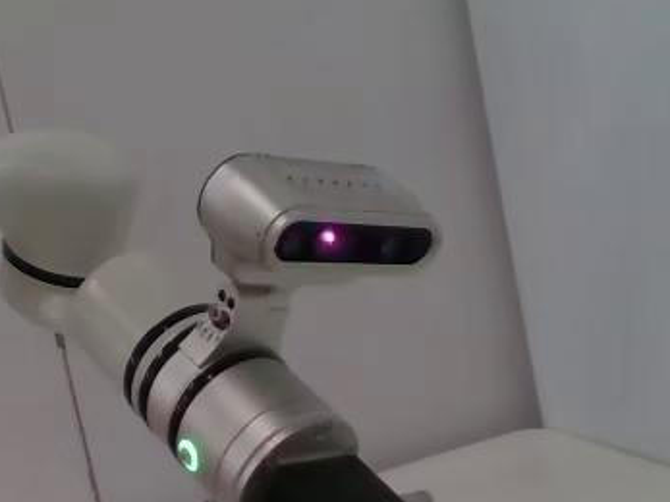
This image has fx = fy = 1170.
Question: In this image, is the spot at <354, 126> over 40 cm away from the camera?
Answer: Yes.

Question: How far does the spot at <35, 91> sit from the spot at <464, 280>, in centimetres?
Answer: About 39.5 cm.

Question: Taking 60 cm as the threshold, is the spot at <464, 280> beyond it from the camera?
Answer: Yes.

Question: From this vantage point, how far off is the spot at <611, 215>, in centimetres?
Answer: About 86.8 cm.

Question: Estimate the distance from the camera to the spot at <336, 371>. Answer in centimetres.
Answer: About 97.0 cm.

